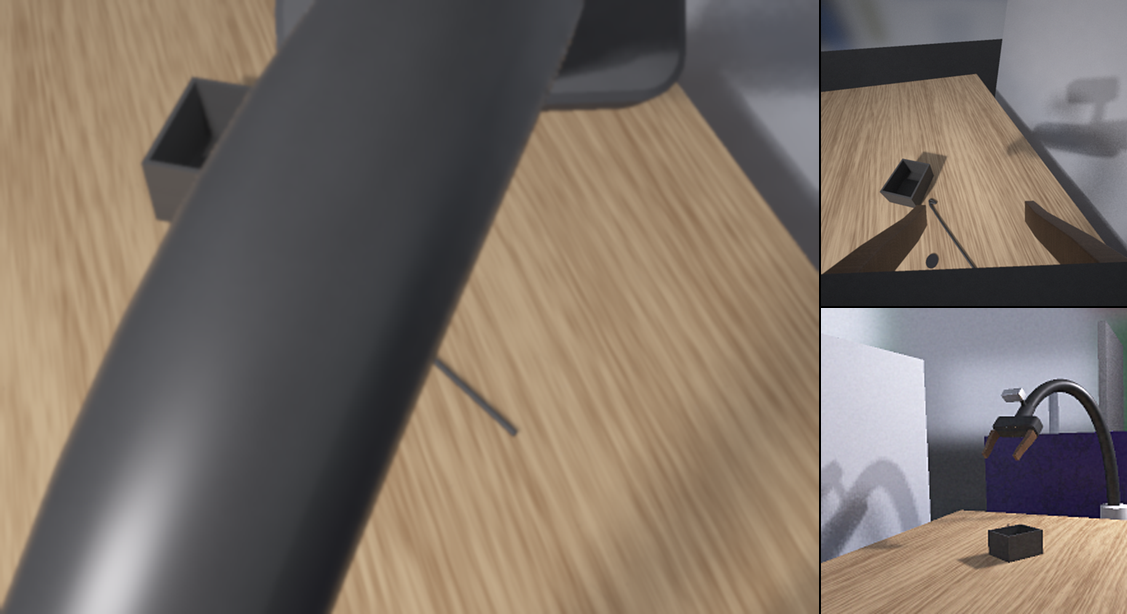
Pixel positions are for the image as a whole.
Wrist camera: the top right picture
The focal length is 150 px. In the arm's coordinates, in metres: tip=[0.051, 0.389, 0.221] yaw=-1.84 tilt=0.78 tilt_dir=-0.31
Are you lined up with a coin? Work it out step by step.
Coin: pixel (931, 261)
Spot straight below the gripper: (973, 248)
Gap right in the picture ~ -0.084 m
Gap up in the picture ~ -0.019 m
Picture right, in the arm's axes = (cos(yaw), sin(yaw)) = (cos(-1.84), sin(-1.84)) = (-0.266, -0.964)
Picture up, in the arm's axes = (-sin(yaw), cos(yaw)) = (0.964, -0.266)
Move = gap right * picture right + gap up * picture up = -0.084 * (-0.266, -0.964) + (-0.019) * (0.964, -0.266) = (0.004, 0.086) m
Goal = tip + move = (0.051, 0.389) + (0.004, 0.086) = (0.055, 0.475) m
Distance to move = sqrt(0.004**2 + 0.086**2) = 0.086 m
Lined up (within 0.02 m)? 0.086 >= 0.02, so no
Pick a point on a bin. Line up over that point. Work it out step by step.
Bin: pixel (908, 183)
Spot straight below the gripper: (973, 248)
Gap right in the picture ~ -0.176 m
Gap up in the picture ~ 0.159 m
Picture right, in the arm's axes = (cos(yaw), sin(yaw)) = (cos(-1.84), sin(-1.84)) = (-0.266, -0.964)
Picture up, in the arm's axes = (-sin(yaw), cos(yaw)) = (0.964, -0.266)
Move = gap right * picture right + gap up * picture up = -0.176 * (-0.266, -0.964) + 0.159 * (0.964, -0.266) = (0.200, 0.127) m
Goal = tip + move = (0.051, 0.389) + (0.200, 0.127) = (0.251, 0.516) m
Distance to move = sqrt(0.200**2 + 0.127**2) = 0.237 m
Already lined up (within 0.02 m)? 0.237 >= 0.02, so no
